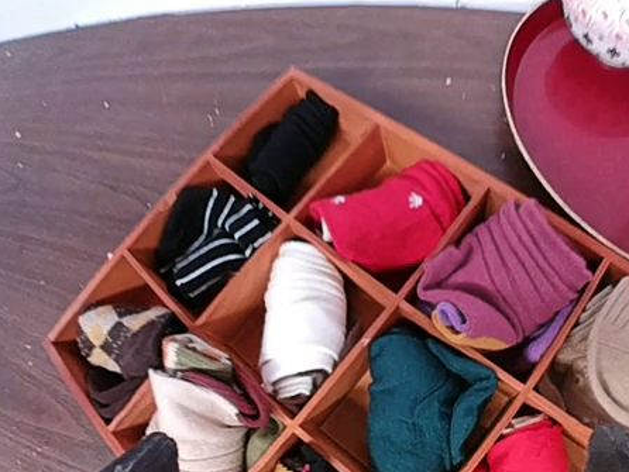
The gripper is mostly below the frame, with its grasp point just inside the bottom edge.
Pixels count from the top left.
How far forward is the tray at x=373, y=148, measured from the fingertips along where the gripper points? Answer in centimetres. About 24.3 cm.
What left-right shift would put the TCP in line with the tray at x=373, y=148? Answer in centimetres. Left 0.5 cm.
